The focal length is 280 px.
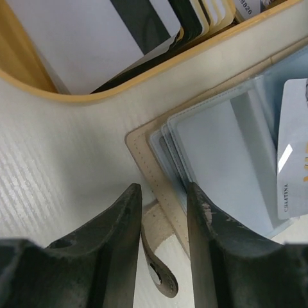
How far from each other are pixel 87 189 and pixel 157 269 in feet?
0.195

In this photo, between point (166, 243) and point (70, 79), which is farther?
point (166, 243)

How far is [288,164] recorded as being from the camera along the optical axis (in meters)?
0.162

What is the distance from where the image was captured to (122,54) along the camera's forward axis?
111 millimetres

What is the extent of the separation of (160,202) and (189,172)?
0.023m

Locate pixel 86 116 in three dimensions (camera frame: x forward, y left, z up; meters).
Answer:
(0.142, 0.034, 0.019)

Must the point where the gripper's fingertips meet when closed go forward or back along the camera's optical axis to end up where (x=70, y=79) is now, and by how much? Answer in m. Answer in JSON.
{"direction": "back", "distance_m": 0.032}

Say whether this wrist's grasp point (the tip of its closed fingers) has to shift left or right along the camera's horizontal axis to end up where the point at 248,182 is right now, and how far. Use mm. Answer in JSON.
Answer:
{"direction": "right", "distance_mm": 51}

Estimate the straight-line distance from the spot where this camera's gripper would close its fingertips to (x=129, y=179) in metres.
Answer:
0.019

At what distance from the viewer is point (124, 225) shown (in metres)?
0.090

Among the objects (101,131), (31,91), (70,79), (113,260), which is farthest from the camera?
(101,131)

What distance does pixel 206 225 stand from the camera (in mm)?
87

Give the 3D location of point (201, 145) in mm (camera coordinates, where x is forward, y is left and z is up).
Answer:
(154, -27, 4)

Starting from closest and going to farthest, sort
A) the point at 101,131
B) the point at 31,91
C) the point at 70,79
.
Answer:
the point at 31,91 → the point at 70,79 → the point at 101,131

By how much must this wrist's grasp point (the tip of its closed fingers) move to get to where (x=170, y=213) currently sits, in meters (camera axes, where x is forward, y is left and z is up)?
(0.007, -0.004, -0.015)

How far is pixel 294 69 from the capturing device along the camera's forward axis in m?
0.166

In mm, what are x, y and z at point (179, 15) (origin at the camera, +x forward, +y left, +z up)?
(117, -11, 59)

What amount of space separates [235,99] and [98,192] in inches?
3.65

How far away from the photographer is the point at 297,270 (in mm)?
31

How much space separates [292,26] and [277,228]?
128 mm

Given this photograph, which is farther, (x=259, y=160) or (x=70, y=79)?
(x=259, y=160)

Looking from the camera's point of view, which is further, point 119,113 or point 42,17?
point 119,113

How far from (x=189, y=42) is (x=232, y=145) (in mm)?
65

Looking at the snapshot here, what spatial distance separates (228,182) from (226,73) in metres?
0.063

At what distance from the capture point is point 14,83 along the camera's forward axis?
93 mm

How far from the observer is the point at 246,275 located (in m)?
0.045

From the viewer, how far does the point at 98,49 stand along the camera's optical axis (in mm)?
112
